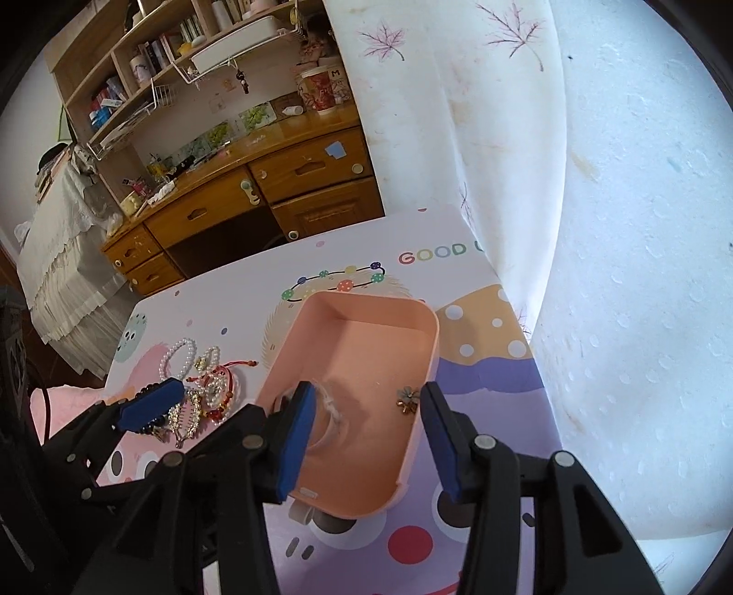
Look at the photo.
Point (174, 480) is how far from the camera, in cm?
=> 5.3
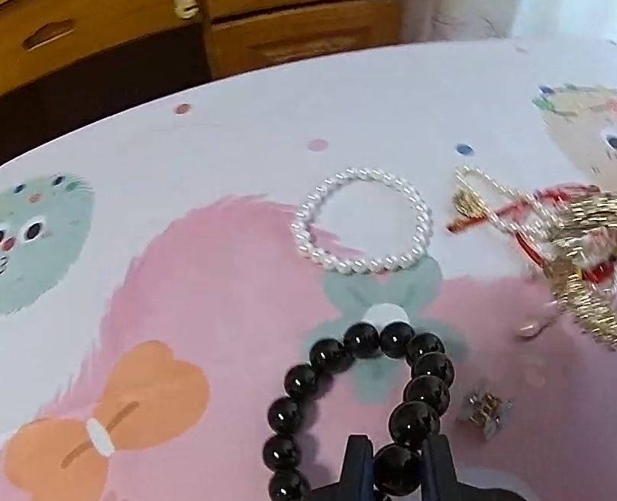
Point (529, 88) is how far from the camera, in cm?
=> 33.2
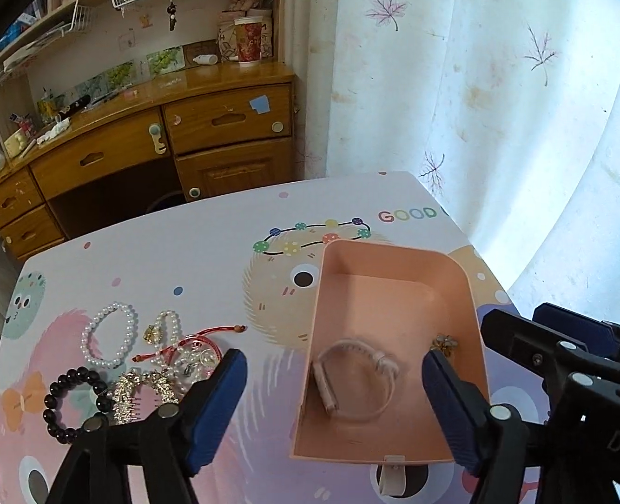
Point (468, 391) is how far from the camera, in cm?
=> 7.2
